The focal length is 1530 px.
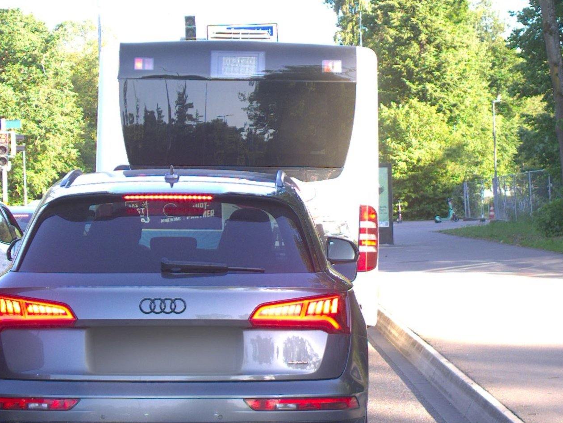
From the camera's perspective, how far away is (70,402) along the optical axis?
21.4ft

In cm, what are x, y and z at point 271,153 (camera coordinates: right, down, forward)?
(-9, -50, 1325)

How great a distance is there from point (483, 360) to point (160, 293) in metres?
6.45

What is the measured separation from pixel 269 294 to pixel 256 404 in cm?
47

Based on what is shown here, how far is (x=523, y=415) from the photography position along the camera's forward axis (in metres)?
9.53

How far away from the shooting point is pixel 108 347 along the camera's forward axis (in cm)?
631

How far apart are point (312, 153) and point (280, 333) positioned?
22.0 feet

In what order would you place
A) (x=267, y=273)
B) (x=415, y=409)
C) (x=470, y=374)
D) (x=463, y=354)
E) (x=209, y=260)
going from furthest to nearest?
(x=463, y=354) > (x=470, y=374) > (x=415, y=409) > (x=209, y=260) > (x=267, y=273)

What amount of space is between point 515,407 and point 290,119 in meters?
4.24

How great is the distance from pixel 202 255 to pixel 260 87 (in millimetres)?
6786

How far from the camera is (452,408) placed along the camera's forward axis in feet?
36.2

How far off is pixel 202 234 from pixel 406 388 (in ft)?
19.2

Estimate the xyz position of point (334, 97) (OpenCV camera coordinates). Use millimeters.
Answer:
(457, -980, 13287)

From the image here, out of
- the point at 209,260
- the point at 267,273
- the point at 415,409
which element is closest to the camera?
the point at 267,273

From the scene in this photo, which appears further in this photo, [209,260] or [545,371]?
[545,371]

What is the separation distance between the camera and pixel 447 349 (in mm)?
13608

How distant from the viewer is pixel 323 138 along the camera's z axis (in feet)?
43.6

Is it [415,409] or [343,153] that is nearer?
[415,409]

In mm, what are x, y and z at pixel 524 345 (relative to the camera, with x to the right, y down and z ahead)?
(2171, 1185, 13692)

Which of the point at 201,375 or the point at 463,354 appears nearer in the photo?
the point at 201,375

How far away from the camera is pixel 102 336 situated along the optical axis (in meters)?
6.53

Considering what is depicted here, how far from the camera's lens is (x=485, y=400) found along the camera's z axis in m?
10.5

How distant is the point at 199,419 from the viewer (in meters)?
6.46
